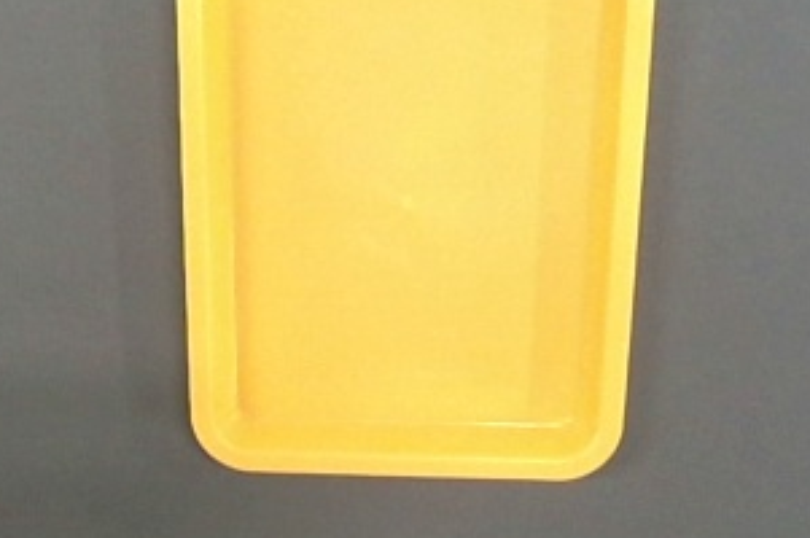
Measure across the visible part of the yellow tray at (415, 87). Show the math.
Real span ≈ 26.4 cm
Opposite edges: (184, 195), (639, 195)
Apparent span = 639 − 184 = 455 px
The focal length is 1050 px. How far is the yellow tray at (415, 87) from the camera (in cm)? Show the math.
Distance = focal length × real span ÷ apparent span = 1050 × 26.4 ÷ 455 = 60.9 cm
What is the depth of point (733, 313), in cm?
63.7
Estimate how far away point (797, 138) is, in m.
0.609
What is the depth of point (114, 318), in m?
0.670
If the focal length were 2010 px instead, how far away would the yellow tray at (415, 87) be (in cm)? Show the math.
Distance = focal length × real span ÷ apparent span = 2010 × 26.4 ÷ 455 = 116.6 cm
